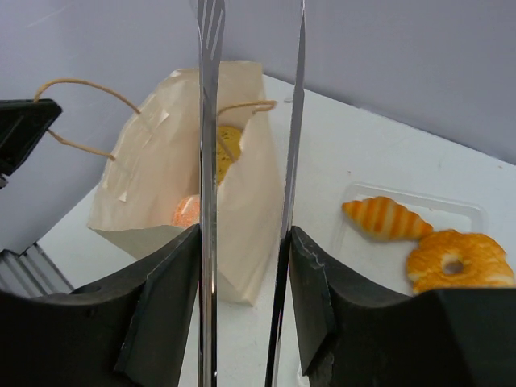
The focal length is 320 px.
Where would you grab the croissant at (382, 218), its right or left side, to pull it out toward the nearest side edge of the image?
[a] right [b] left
[a] right
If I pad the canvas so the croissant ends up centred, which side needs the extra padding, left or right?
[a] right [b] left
[a] right
